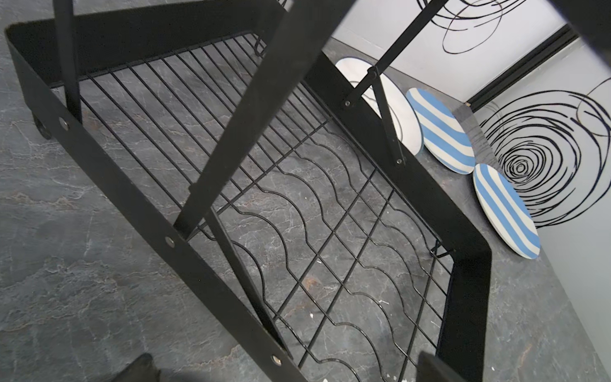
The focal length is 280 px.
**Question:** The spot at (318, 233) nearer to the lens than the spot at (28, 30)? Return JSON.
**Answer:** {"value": false}

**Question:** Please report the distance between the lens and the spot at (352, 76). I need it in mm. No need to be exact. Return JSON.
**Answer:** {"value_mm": 496}

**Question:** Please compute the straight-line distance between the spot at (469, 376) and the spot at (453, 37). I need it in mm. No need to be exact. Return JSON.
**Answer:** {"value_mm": 659}

